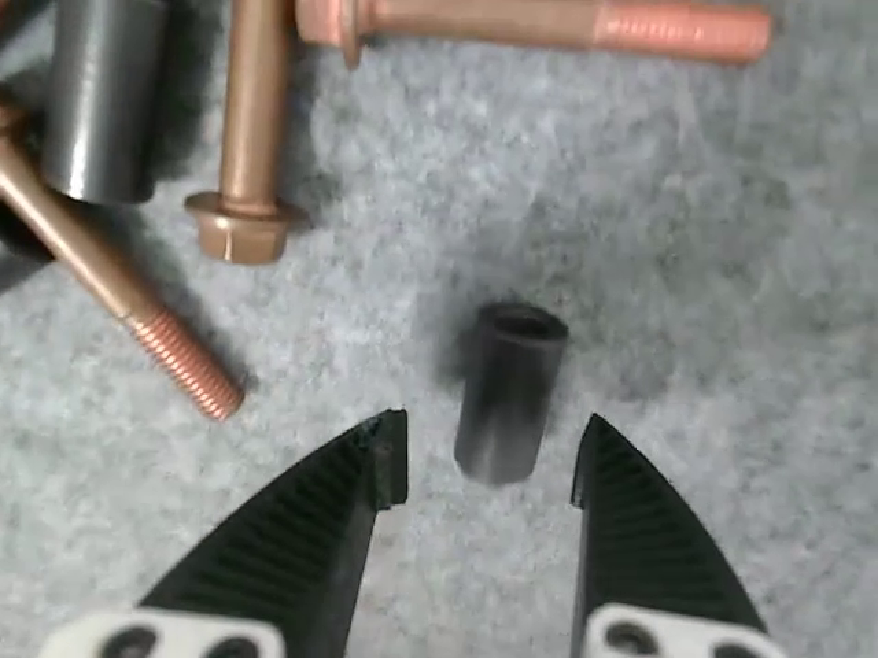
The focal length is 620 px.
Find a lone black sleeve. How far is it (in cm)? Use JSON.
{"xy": [511, 391], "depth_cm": 11.8}
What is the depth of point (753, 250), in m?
0.123
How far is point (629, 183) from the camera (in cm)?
11.8
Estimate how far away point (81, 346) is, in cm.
13.5
